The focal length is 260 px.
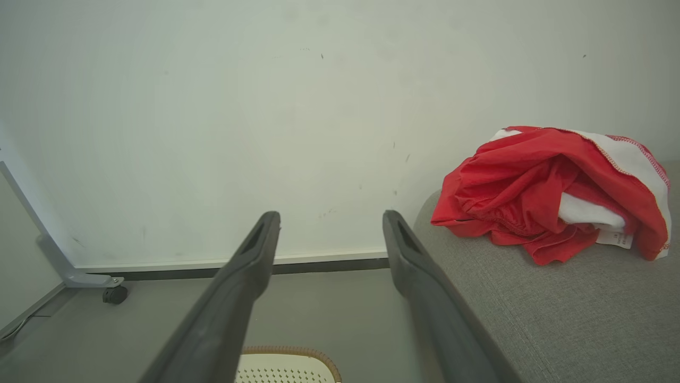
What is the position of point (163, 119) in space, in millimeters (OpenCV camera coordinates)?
(-422, -219, 596)

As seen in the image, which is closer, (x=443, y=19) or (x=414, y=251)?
(x=414, y=251)

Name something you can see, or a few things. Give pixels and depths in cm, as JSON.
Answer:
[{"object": "clothing", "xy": [509, 181], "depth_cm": 29.8}]

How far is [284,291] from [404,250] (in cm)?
70.9

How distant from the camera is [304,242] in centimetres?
74.0

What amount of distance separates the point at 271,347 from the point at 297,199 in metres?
0.355

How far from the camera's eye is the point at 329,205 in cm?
68.3

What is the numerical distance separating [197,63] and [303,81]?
230mm

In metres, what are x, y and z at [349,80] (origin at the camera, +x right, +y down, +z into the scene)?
(0.019, -0.279, 0.544)

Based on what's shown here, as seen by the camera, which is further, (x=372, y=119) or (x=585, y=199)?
(x=372, y=119)

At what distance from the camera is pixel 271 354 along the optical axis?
1.477 feet

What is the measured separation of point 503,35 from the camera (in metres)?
0.489

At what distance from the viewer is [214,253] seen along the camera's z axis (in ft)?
2.541

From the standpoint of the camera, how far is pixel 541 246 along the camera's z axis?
0.281 meters

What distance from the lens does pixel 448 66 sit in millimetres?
521

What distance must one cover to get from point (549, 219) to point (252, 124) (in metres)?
0.579

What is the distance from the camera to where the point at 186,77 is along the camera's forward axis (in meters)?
0.554

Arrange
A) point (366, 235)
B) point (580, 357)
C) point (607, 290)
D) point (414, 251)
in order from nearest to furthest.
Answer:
1. point (414, 251)
2. point (580, 357)
3. point (607, 290)
4. point (366, 235)
